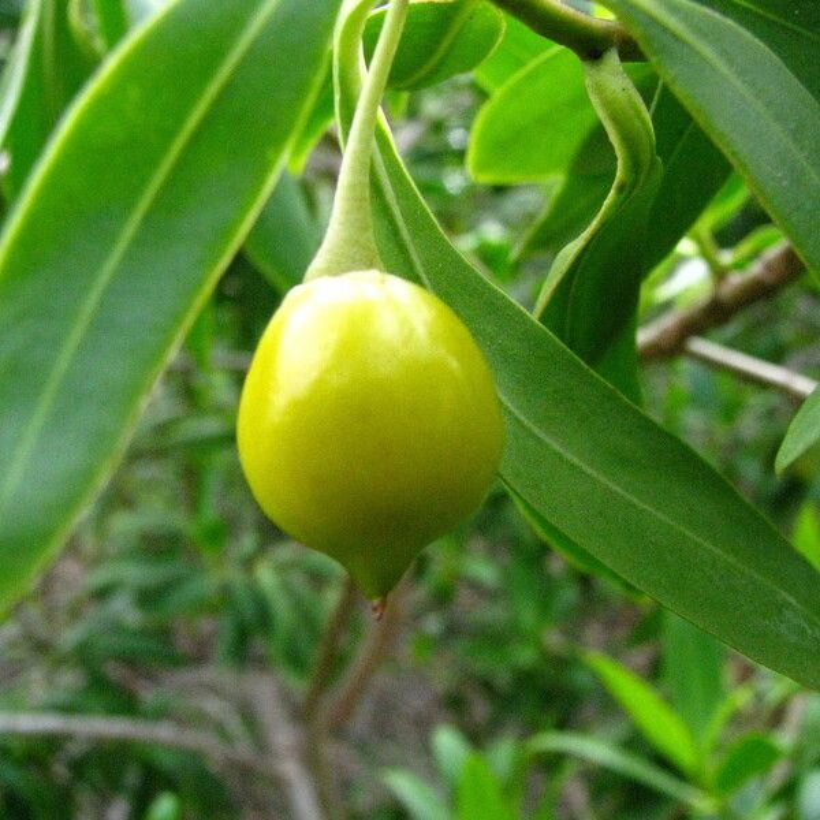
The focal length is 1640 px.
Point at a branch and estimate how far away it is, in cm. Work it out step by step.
Position in the image: (720, 304)
Edge pixels: (640, 353), (797, 257)
Size in the image = sqrt((797 - 640)**2 + (353 - 257)**2) = 184 px
Actual size ~ 2.6 cm
Depth = focal length * actual size / size in the image = 1640 * 2.6 / 184 = 23.2 cm
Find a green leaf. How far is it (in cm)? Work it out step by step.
Position in the image: (610, 239)
Edge pixels: (593, 368), (615, 53)
Size in the image = sqrt((615 - 593)**2 + (368 - 53)**2) = 316 px
Actual size ~ 2.8 cm
Depth = focal length * actual size / size in the image = 1640 * 2.8 / 316 = 14.5 cm
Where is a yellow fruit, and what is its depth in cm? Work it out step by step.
Position in the image: (369, 421)
Edge pixels: (356, 274), (380, 596)
Size in the image = sqrt((380 - 356)**2 + (596 - 274)**2) = 323 px
Actual size ~ 2.3 cm
Depth = focal length * actual size / size in the image = 1640 * 2.3 / 323 = 11.7 cm
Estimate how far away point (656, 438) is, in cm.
13.8
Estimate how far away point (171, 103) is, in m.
0.118
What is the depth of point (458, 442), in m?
0.117
